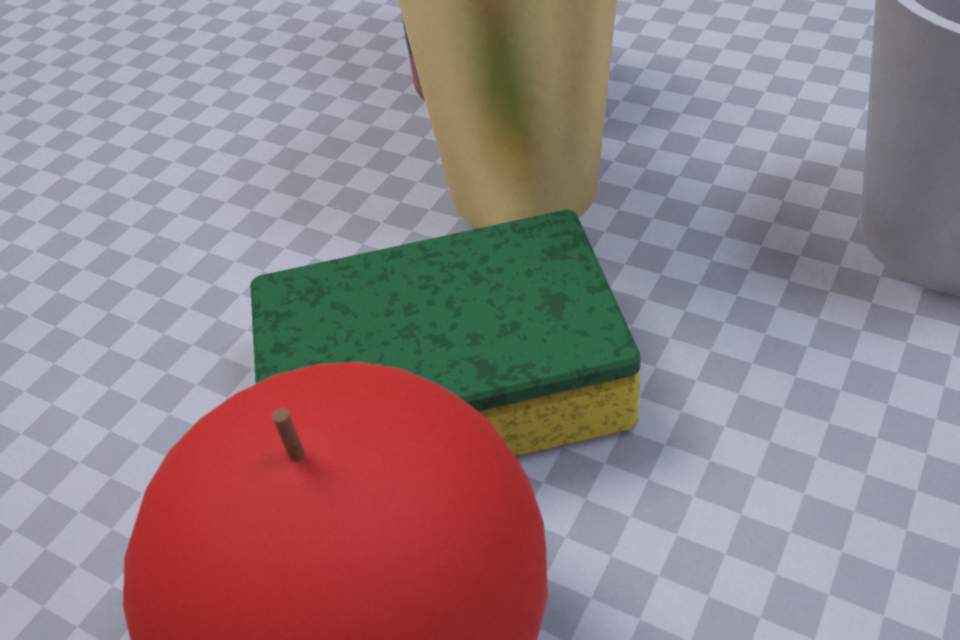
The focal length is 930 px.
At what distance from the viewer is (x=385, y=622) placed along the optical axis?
0.13 metres

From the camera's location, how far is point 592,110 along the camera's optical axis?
25.0 centimetres

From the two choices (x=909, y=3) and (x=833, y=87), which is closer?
(x=909, y=3)

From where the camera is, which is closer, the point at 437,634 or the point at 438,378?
the point at 437,634

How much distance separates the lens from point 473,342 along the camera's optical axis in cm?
21.1

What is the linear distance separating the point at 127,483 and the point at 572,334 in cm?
11.4

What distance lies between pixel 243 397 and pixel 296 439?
2.4 centimetres

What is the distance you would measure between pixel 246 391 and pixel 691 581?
101mm

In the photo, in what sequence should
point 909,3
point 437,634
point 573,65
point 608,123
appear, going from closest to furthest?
1. point 437,634
2. point 909,3
3. point 573,65
4. point 608,123

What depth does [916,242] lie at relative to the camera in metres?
0.24

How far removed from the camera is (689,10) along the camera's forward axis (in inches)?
14.00

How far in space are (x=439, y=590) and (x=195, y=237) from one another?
0.612 ft

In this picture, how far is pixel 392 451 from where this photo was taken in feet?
0.47

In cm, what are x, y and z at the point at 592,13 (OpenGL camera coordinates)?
(2.7, 7.5, -22.6)

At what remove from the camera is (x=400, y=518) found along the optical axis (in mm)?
137

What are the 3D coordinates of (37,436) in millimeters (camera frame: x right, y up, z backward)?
(-114, -30, -239)

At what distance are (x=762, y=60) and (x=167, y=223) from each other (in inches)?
8.30

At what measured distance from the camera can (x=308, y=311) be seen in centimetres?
22.3

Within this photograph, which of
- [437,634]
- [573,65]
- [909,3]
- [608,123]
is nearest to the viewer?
[437,634]

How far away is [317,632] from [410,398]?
0.04m

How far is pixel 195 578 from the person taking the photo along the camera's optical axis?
0.443ft

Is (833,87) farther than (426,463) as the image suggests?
Yes

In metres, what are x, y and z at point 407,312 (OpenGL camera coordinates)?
(-0.017, 0.002, -0.220)
